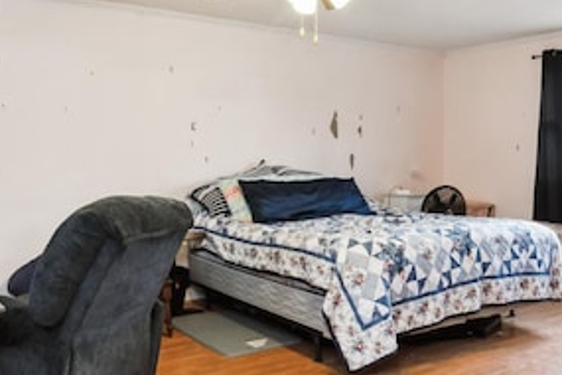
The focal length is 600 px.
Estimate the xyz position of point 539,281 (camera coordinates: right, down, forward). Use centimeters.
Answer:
(166, 61, 394)

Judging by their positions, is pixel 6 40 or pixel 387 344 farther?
pixel 6 40

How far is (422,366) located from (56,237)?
2.24 metres

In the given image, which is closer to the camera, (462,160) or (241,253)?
(241,253)

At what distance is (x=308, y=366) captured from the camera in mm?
3362

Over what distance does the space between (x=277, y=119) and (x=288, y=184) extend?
0.92m

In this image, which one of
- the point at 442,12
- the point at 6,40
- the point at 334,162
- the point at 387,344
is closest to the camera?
the point at 387,344

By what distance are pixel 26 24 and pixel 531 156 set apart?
4512 mm

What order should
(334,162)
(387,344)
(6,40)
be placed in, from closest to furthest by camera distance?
(387,344) → (6,40) → (334,162)

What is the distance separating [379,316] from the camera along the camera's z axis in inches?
121

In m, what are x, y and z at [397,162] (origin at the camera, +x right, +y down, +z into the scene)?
(1.17, -0.25, 6.16)

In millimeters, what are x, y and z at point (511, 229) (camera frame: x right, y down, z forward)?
(1474, 276, 3914)

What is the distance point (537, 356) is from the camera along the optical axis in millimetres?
3599

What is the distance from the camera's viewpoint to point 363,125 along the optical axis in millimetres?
5881

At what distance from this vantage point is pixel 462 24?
517 cm

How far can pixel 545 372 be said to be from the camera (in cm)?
332

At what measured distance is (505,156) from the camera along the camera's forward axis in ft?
19.6

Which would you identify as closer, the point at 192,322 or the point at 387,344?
the point at 387,344

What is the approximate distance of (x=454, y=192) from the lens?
531 cm

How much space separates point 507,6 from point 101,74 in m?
3.06

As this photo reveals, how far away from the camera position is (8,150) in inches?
156

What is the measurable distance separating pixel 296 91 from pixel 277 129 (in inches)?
16.1

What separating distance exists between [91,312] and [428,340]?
2451 mm
